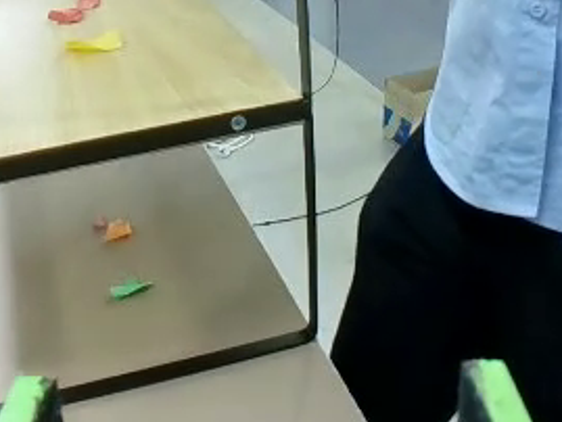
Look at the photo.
Which one is closer to the lens, the spot at pixel column 276, row 314 or the spot at pixel column 147, row 105, in this image? The spot at pixel column 147, row 105.
Tell me the distance from the viewpoint to the shelf near column 26, row 109. Measure in cm. ~37.9 centimetres.
depth from camera for the spot at pixel column 21, row 69
Measure in cm. ~43.3 centimetres.
